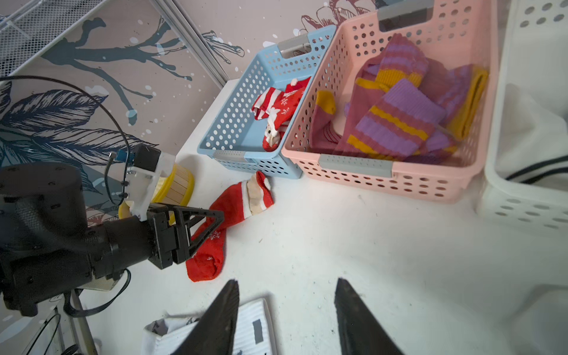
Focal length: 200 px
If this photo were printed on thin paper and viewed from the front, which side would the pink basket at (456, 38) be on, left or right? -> Right.
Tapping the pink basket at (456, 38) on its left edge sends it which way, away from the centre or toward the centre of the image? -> Away from the centre.
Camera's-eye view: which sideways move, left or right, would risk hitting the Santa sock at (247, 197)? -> Left.
